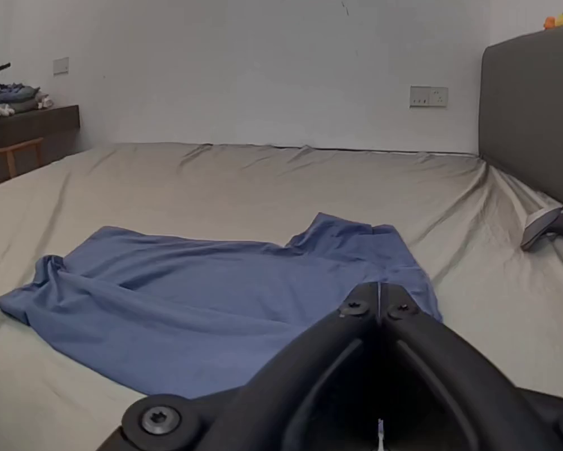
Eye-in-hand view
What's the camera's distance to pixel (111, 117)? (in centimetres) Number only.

163.5

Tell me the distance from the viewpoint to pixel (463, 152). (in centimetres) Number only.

125.0

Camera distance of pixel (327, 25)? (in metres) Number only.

1.178

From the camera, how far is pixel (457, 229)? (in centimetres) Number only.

59.3

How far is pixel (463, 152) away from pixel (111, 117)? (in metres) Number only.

1.870

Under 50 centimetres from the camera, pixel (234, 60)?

no

